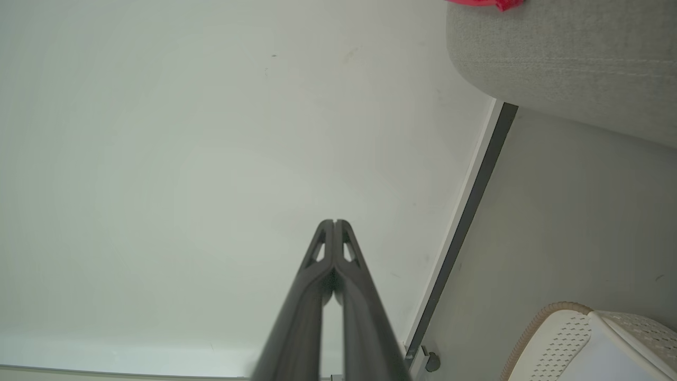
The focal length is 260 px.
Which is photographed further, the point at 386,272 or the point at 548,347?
the point at 386,272

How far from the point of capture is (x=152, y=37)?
519 mm

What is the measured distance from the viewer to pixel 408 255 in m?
0.822

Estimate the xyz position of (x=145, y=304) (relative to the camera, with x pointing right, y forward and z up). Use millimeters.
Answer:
(-661, 866, -327)

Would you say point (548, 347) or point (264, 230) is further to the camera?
point (264, 230)

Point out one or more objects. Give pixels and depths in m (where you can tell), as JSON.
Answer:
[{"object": "seat", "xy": [555, 59], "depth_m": 0.186}, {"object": "clothing", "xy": [484, 3]}]

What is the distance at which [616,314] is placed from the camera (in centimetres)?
34.5

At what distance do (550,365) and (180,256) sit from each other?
92.3cm

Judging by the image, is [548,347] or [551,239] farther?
[551,239]

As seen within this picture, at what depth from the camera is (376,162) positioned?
2.206 ft

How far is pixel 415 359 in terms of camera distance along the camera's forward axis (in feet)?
3.291

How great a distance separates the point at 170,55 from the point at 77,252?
679 mm

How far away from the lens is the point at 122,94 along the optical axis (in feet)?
1.859

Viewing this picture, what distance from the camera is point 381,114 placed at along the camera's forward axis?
0.616 metres

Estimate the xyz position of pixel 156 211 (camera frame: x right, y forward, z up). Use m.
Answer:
(-0.504, 0.708, -0.005)

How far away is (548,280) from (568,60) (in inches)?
20.36

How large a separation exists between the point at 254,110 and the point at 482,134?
1.873ft

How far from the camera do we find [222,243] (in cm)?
76.7
